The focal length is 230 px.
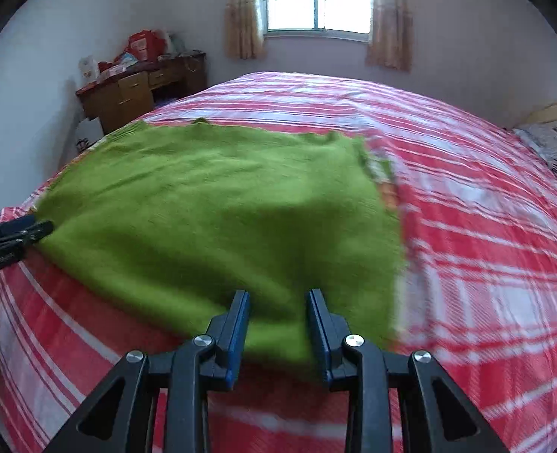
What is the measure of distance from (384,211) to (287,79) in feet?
3.085

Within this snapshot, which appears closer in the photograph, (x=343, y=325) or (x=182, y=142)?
(x=343, y=325)

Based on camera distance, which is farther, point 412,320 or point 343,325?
point 412,320

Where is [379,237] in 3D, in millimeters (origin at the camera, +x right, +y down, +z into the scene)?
(62, 6, 132)

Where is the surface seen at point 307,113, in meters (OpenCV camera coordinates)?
(0.057, -0.221, 0.411)

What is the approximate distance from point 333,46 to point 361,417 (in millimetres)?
2250

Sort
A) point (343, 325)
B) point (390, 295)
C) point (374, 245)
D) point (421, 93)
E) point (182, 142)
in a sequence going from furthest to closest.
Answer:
point (421, 93), point (182, 142), point (374, 245), point (390, 295), point (343, 325)

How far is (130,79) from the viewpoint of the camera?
3.680 feet

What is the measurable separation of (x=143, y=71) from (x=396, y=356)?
1.970 meters

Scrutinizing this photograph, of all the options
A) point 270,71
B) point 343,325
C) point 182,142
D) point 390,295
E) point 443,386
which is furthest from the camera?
point 270,71

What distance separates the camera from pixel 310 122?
0.369m

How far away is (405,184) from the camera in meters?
0.209

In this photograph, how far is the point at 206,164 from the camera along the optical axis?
0.219 m

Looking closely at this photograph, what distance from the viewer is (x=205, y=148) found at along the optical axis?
266 millimetres

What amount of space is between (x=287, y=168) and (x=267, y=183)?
3.5cm

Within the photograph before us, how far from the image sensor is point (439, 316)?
0.109 m

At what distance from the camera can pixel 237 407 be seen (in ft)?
0.280

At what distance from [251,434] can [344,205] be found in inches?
5.66

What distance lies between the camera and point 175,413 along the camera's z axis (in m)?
0.041

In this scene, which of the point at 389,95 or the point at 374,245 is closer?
the point at 374,245

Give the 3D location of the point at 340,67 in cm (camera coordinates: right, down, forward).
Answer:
(54.4, -141.5, 163.2)

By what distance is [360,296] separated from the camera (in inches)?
4.32

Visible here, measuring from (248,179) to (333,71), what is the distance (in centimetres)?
207.7
